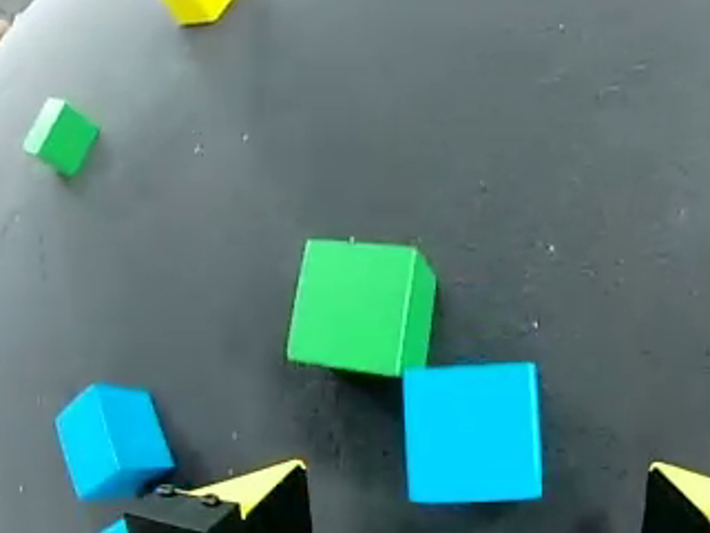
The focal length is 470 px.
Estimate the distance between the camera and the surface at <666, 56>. 0.134 metres.
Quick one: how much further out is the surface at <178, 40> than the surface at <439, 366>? 0.099 metres.
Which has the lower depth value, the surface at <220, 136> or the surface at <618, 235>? The surface at <618, 235>.
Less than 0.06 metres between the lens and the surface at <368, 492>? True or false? False.
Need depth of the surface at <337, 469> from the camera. 0.131 metres.
